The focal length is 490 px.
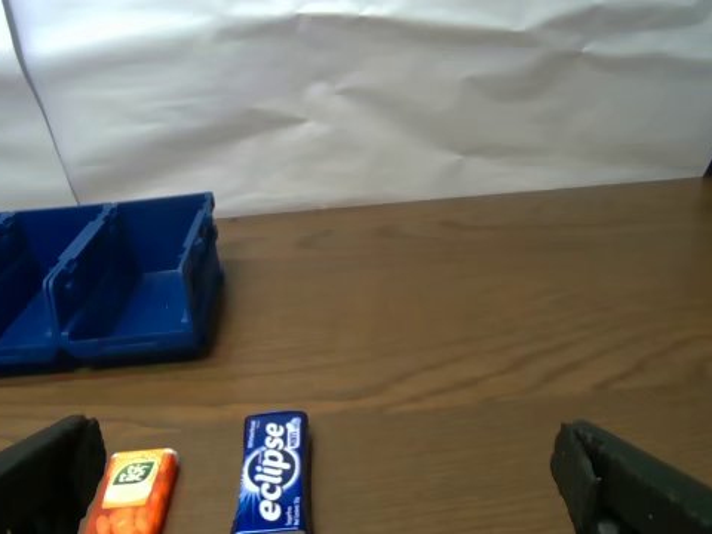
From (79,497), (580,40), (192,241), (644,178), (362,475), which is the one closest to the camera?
(79,497)

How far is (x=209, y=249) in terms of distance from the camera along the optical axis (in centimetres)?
42.3

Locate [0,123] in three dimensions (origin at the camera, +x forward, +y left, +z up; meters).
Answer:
(0.517, 0.394, 0.159)

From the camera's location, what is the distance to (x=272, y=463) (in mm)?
261

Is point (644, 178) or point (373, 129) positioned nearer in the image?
point (373, 129)

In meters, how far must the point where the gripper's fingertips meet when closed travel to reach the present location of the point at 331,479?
0.204

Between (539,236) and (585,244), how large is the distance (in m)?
0.045

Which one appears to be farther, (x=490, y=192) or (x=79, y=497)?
(x=490, y=192)

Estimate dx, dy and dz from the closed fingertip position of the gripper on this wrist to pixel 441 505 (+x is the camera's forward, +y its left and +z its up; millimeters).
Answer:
(166, -51, -98)

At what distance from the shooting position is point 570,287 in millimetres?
442

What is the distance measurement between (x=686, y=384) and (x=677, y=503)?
0.323 m

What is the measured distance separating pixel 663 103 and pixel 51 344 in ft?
2.233

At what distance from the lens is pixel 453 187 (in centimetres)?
60.5

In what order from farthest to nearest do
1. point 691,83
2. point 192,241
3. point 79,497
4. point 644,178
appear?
1. point 644,178
2. point 691,83
3. point 192,241
4. point 79,497

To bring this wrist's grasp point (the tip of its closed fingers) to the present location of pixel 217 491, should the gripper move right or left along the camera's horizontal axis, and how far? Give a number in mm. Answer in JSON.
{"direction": "left", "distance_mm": 76}

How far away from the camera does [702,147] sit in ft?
2.042

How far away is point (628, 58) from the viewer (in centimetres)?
55.4

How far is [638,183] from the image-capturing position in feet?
2.085

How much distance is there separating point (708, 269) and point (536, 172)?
0.216m

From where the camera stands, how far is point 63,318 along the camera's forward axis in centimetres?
34.1

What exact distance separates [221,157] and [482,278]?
32.2cm

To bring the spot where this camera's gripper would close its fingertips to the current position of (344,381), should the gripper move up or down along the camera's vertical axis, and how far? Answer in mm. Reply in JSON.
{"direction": "down", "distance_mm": 51}

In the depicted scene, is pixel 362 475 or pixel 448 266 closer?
pixel 362 475

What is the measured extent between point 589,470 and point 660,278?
42.9cm

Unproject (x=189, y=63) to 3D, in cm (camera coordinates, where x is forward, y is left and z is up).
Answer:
(50.2, 17.5, 21.4)

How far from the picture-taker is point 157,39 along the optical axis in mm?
488

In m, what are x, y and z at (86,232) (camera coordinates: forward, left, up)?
(0.396, 0.226, 0.029)
